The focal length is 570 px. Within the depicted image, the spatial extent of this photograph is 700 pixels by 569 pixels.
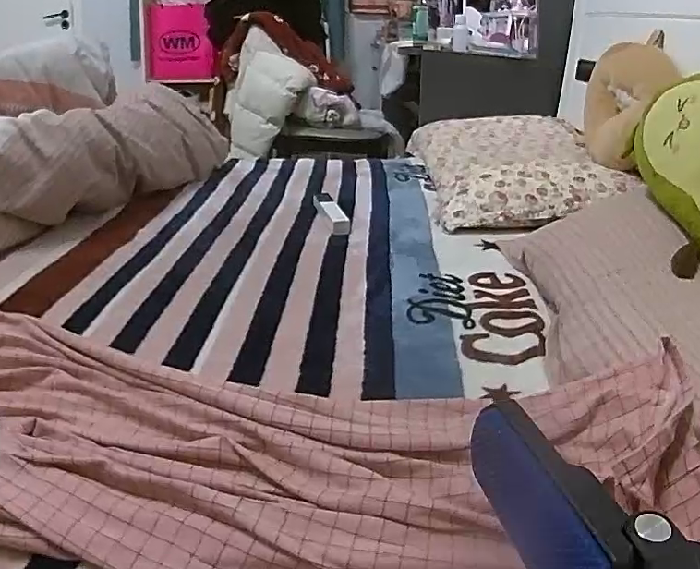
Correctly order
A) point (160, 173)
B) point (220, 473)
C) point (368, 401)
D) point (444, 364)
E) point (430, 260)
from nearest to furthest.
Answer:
point (220, 473)
point (368, 401)
point (444, 364)
point (430, 260)
point (160, 173)

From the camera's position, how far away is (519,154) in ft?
3.64

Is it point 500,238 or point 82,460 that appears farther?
point 500,238

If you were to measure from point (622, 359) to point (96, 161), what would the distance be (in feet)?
2.62

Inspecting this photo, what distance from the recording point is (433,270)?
0.80 metres

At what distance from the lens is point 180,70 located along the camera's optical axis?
2.60m

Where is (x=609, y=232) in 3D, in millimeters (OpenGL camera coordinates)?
(339, 59, -681)

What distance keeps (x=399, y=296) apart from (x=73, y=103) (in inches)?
26.32

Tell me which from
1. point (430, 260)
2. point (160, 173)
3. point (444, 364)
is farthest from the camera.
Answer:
point (160, 173)

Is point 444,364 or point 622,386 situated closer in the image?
point 622,386

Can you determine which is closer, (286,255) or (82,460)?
(82,460)

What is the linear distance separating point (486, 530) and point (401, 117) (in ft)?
7.41

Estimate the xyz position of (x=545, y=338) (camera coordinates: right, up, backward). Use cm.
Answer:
(22.2, -6.2, -61.7)

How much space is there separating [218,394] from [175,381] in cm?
4.3

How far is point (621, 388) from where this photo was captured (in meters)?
0.44

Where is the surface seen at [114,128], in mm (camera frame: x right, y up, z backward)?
(-390, 261, -869)

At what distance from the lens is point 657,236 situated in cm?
64.0

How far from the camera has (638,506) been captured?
1.037 ft

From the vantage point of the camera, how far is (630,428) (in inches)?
15.58

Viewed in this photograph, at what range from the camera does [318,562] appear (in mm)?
326

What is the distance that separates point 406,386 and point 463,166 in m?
0.61

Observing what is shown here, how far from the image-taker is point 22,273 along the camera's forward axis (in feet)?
2.29

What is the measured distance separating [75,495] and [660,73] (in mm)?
1079
